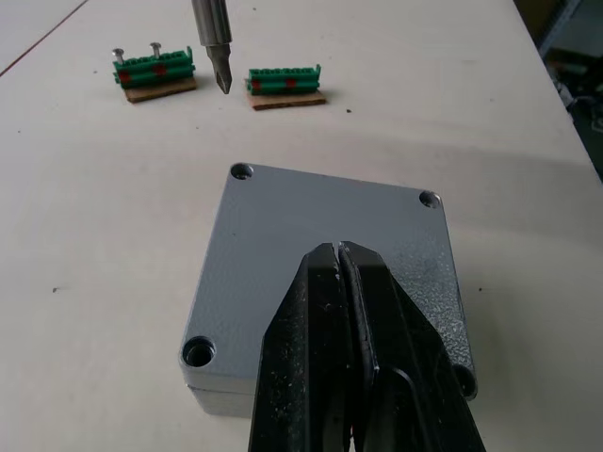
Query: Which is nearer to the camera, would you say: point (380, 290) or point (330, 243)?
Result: Closer: point (380, 290)
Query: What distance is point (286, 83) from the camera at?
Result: 9.3 inches, roughly.
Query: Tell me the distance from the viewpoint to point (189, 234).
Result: It's about 6.9 inches away.
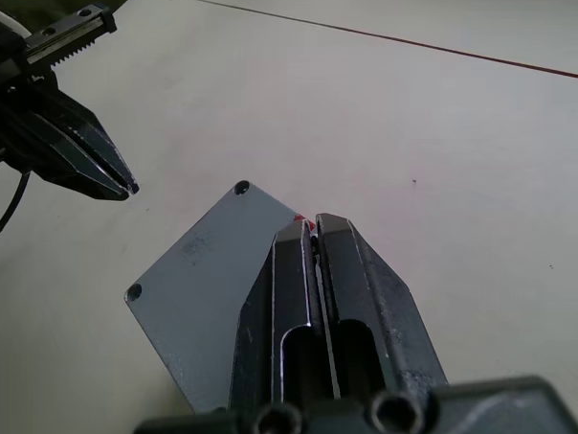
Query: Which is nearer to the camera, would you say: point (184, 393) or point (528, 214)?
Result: Closer: point (184, 393)
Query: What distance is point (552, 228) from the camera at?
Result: 6.0 inches, roughly.
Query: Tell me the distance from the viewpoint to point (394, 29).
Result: It's about 10.8 inches away.
